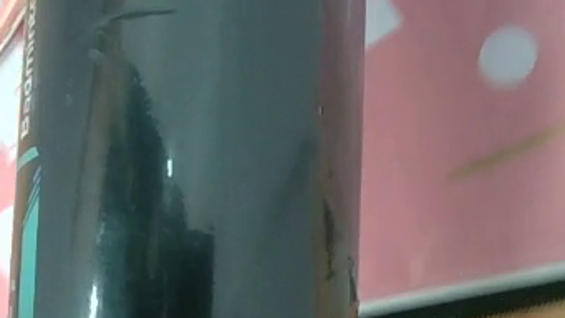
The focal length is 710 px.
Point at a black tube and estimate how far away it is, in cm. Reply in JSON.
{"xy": [183, 308], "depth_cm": 10.6}
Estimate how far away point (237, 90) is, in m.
0.108
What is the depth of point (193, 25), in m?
0.108
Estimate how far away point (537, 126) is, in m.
0.208
